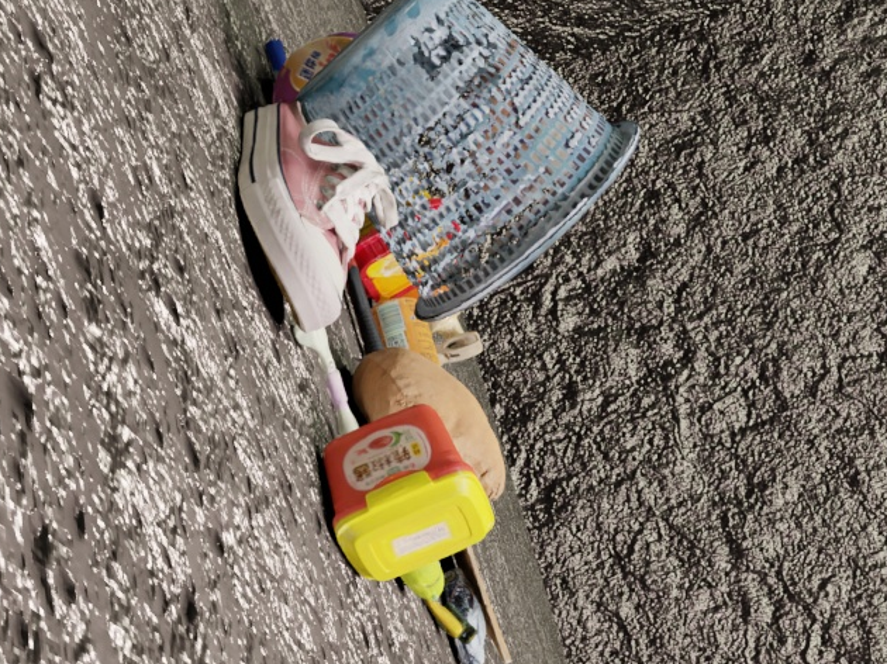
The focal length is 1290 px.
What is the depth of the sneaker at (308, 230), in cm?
85.9
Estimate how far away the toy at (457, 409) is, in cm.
102.6
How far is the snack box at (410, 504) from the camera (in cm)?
79.2
